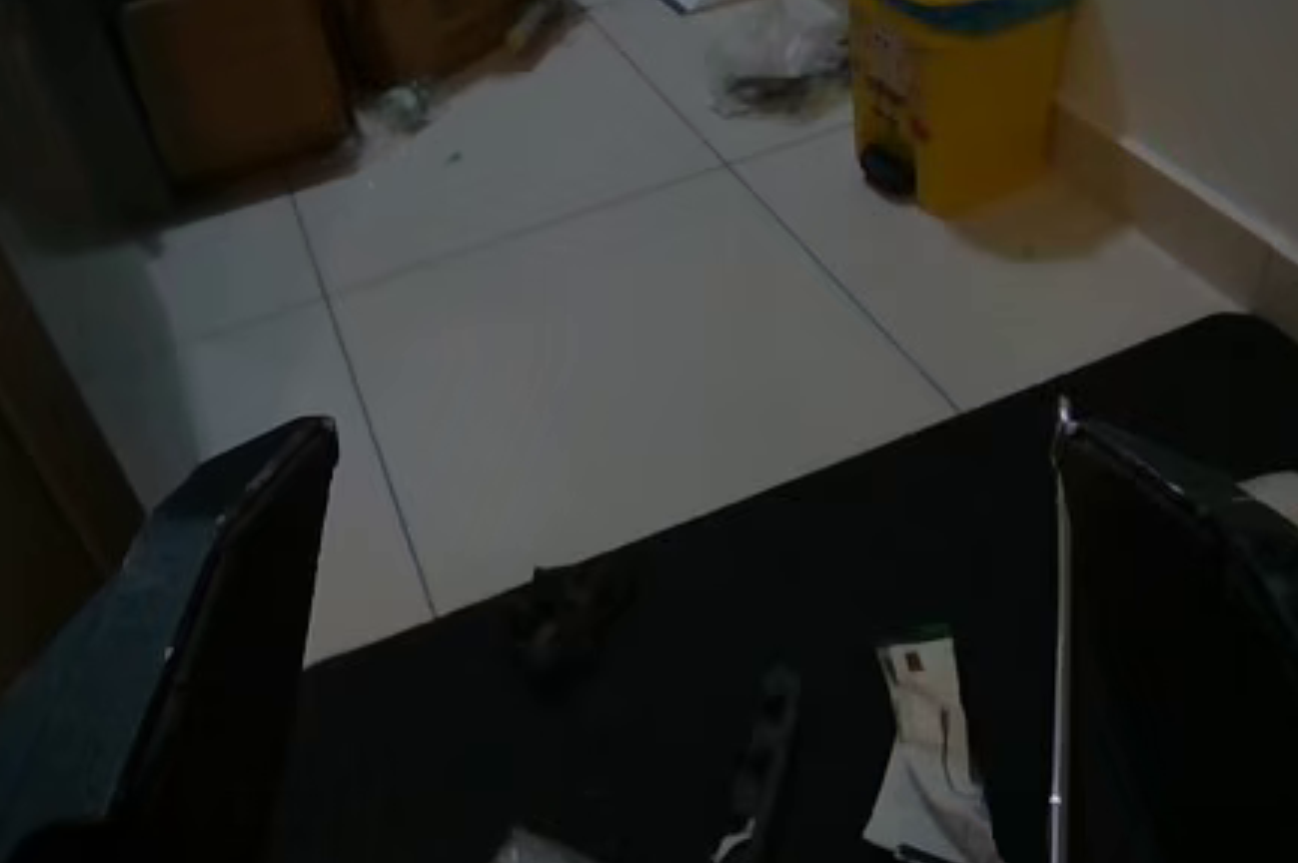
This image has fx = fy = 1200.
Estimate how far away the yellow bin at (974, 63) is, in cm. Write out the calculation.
Physical size ≈ 23.6 cm
Endpoints: (852, 73), (1067, 56)
Apparent size = √((1067 - 852)² + (73 - 56)²) = 216 px
Distance = focal length × physical size / apparent size = 1200 × 23.6 / 216 = 131.1 cm
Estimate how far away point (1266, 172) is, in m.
1.134
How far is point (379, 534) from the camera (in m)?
1.121
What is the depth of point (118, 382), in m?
0.968
